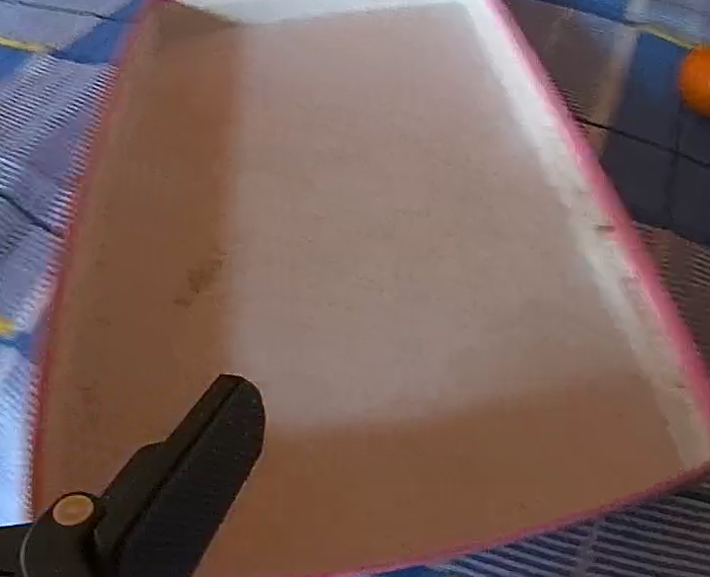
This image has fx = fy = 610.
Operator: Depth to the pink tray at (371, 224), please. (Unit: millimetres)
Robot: Estimated at 226 millimeters.
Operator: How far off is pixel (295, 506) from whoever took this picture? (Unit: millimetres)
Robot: 168 millimeters or so.
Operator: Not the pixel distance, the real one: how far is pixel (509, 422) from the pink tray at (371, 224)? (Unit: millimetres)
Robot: My estimate is 91 millimeters.
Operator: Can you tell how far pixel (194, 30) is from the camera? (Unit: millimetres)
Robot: I'd estimate 321 millimeters.
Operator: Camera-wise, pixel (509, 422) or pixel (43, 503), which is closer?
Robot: Pixel (43, 503) is nearer the lens.
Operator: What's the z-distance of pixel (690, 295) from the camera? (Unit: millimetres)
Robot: Close to 197 millimeters.
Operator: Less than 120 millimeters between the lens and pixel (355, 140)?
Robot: no
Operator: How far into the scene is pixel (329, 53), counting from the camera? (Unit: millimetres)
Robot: 298 millimeters, roughly.
